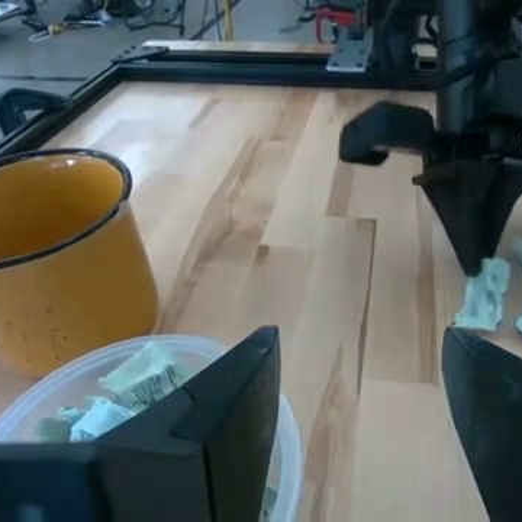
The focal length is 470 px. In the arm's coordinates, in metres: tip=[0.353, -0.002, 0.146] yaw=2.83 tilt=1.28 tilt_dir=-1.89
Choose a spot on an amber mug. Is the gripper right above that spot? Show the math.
Amber mug: at (12, 210)
Where the gripper would land: below the picture
Error right in the picture ≈ -0.193 m
Error up in the picture ≈ 0.167 m
Picture right, in the arm's axes = (cos(yaw), sin(yaw)) = (cos(2.83), sin(2.83)) = (-0.952, 0.307)
Picture up, in the arm's axes = (-sin(yaw), cos(yaw)) = (-0.307, -0.952)
Move = error right * picture right + error up * picture up = -0.193 * (-0.952, 0.307) + 0.167 * (-0.307, -0.952) = (0.132, -0.218) m
Target = tip + move = (0.353, -0.002) + (0.132, -0.218) = (0.485, -0.220) m
Distance to move = sqrt(0.132^2 + (-0.218)^2) = 0.255 m
Lined up (within 0.02 m)? 0.255 >= 0.02, so no
